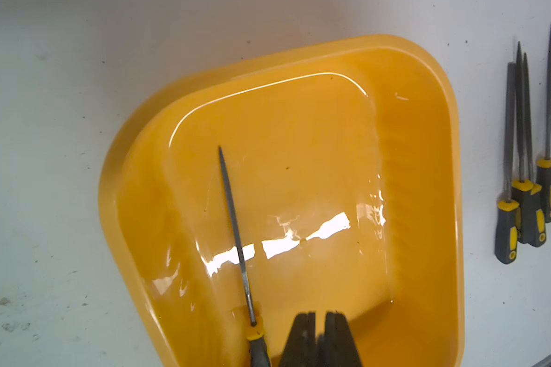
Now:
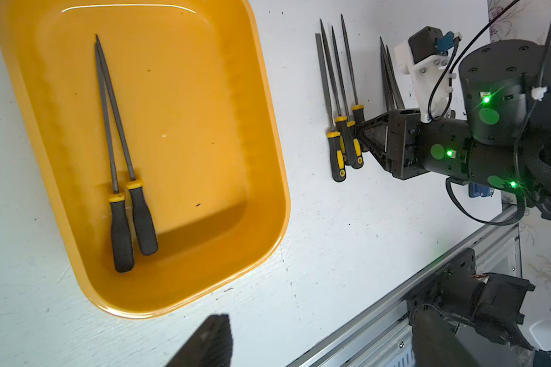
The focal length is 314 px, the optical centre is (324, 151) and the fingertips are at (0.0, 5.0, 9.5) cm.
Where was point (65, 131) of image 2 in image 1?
[194, 263]
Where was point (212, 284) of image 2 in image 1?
out of view
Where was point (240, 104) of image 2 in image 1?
[401, 197]
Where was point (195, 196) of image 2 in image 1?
[332, 306]
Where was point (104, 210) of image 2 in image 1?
[241, 337]
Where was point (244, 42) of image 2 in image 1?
[430, 131]
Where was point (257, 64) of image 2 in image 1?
[449, 161]
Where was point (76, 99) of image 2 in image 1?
[205, 216]
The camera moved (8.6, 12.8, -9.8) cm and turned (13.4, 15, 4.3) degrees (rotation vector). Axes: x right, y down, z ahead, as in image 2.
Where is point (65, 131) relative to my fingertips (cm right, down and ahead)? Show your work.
Match in image 1: (194, 263)
Lens distortion: small
Corrected for the turn = (194, 263) rotated by (-13.4, -15, -4.3) degrees = (69, 403)
Disparity in y = 403 - 131 = 272 px
Pixels from centre = 403 - 151 = 252 px
Depth = (focal length × move down - pixels from centre × move ahead) / disparity = (314 × 12.8 - 252 × (-9.8)) / 272 = (4019.2 - (-2469.6)) / 272 = 6488.8 / 272 = 23.9 cm
Right of the camera = (x - centre x) × depth / focal length = (65 - 324) × 23.9 / 314 = -19.7 cm
Down from the camera = (y - centre y) × depth / focal length = (131 - 151) × 23.9 / 314 = -1.5 cm
From the fingertips = (right, down, depth) - fingertips = (-19.7, -1.5, 23.9) - (0.0, 5.0, 9.5) = (-19.7, -6.5, 14.4) cm
Is that point where the fingertips would close? no
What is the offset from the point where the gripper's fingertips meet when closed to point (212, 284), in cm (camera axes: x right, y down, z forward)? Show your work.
Match in image 1: out of view, so can't triangulate
Depth ≈ 26.0 cm
Right of the camera ≈ -9.3 cm
Down from the camera ≈ 10.3 cm
From the fingertips = (right, down, depth) - fingertips = (-9.3, 10.3, 26.0) - (0.0, 5.0, 9.5) = (-9.3, 5.3, 16.5) cm
Is that point where the fingertips would close? no
